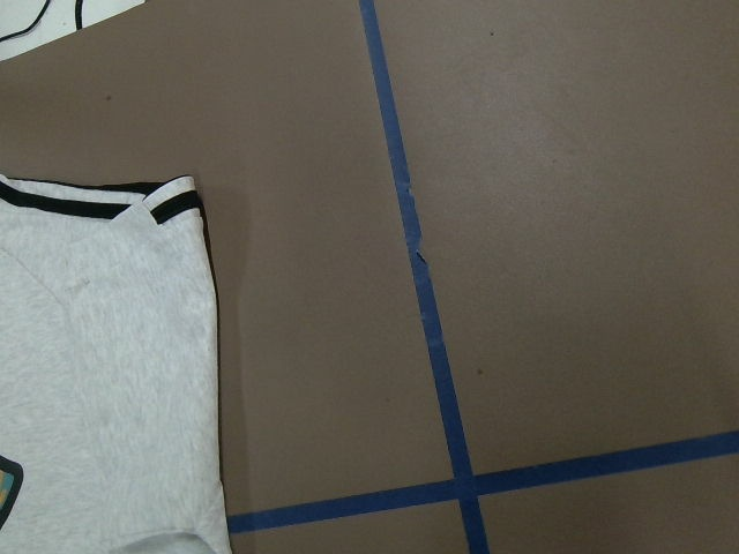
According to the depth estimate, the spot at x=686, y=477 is 26 centimetres from the camera.
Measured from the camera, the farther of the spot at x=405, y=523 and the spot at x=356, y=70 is the spot at x=356, y=70.
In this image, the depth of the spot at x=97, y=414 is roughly 35 centimetres.
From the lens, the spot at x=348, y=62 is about 37 centimetres away.
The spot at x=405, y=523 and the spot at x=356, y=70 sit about 29 centimetres from each other.
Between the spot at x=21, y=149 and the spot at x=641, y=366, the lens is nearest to the spot at x=641, y=366.
